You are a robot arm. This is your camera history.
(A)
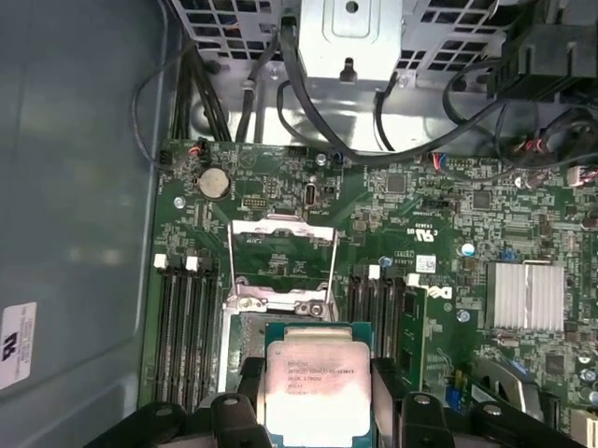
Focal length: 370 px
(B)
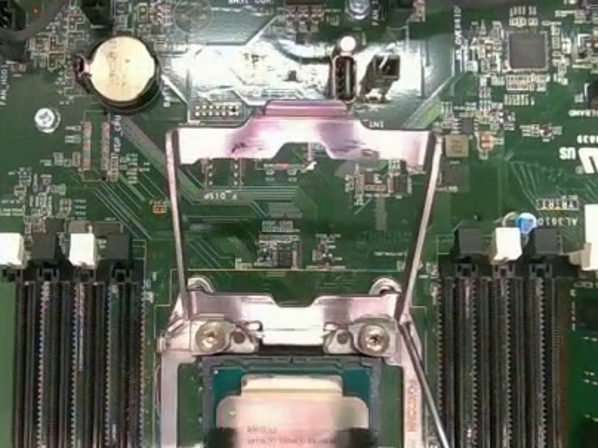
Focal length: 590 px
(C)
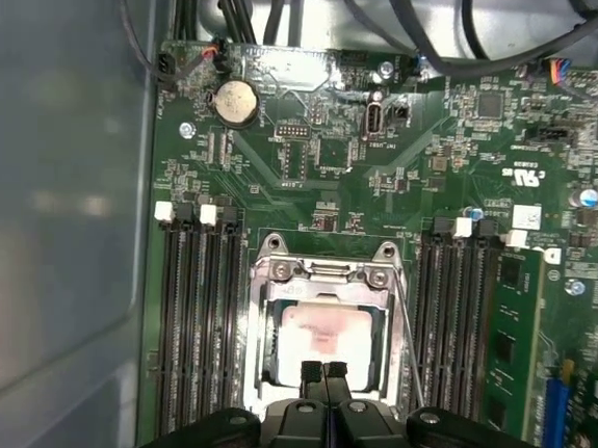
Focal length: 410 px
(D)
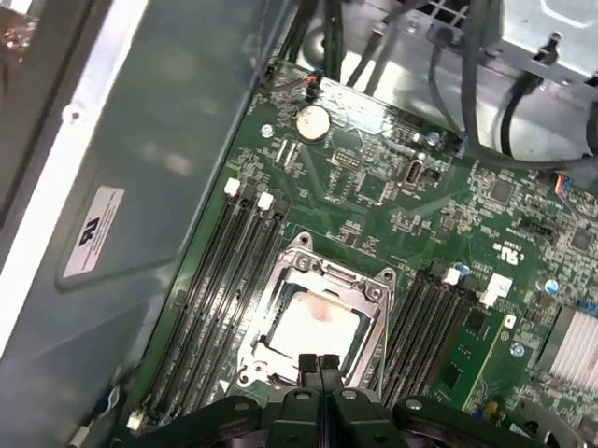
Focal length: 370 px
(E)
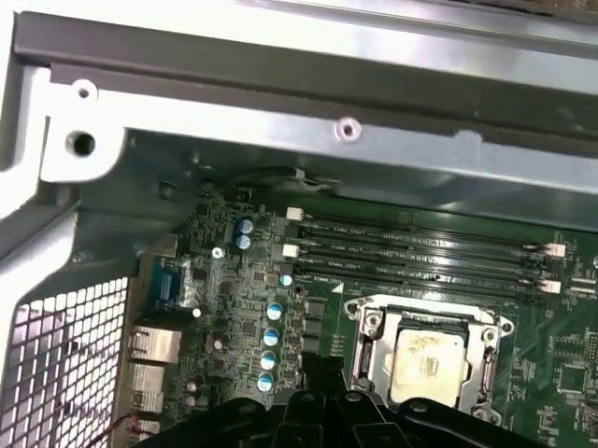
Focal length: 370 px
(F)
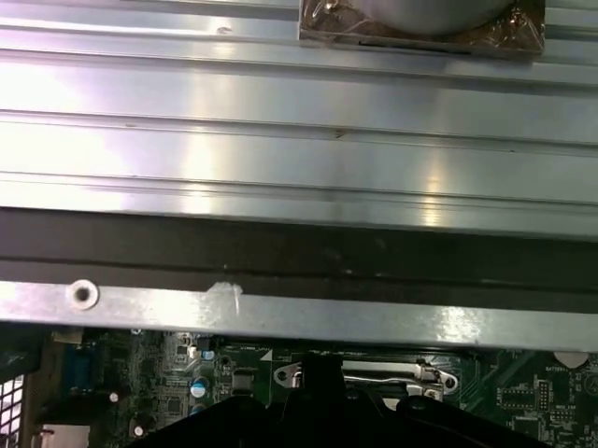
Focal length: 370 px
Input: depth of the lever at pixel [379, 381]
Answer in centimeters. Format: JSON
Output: {"result_cm": 20.4}
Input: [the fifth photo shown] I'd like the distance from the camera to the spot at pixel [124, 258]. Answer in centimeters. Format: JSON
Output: {"result_cm": 14.3}
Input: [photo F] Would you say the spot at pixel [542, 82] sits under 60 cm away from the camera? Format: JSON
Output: {"result": true}
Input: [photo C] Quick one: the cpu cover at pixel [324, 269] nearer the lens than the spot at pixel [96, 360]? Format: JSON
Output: {"result": false}
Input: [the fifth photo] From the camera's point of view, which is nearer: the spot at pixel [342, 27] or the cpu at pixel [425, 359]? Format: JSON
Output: {"result": "cpu at pixel [425, 359]"}
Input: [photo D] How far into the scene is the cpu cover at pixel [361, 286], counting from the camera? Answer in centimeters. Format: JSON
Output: {"result_cm": 22.4}
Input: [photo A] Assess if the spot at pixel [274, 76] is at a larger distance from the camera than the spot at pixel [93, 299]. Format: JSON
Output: {"result": true}
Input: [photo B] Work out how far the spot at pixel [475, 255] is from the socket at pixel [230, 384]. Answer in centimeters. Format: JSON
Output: {"result_cm": 7.6}
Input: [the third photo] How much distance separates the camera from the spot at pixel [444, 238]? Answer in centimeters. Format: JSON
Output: {"result_cm": 19.5}
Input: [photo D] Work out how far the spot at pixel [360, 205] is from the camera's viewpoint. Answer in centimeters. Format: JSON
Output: {"result_cm": 22.5}
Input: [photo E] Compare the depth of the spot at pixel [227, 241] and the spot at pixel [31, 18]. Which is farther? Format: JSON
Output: {"result": "spot at pixel [227, 241]"}
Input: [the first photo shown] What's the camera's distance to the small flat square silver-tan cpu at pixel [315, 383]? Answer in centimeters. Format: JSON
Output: {"result_cm": 15.2}
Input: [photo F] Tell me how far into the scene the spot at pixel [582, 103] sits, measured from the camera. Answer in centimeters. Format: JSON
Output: {"result_cm": 24.2}
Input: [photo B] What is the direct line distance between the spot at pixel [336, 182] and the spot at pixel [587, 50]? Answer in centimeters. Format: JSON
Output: {"result_cm": 8.7}
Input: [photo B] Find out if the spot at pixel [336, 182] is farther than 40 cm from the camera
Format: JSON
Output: {"result": false}
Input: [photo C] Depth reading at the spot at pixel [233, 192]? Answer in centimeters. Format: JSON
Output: {"result_cm": 20.2}
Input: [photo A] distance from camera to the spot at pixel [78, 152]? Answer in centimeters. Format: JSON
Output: {"result_cm": 16.3}
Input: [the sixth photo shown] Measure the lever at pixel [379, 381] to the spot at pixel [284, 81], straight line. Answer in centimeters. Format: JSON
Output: {"result_cm": 19.2}
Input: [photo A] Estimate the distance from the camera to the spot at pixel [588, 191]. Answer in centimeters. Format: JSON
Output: {"result_cm": 24.8}
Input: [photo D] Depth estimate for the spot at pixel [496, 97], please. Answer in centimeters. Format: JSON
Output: {"result_cm": 23.7}
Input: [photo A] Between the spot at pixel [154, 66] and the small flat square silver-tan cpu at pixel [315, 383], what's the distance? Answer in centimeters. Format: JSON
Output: {"result_cm": 21.7}
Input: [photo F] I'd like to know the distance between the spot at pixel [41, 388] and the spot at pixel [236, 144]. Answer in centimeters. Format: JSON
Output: {"result_cm": 16.7}
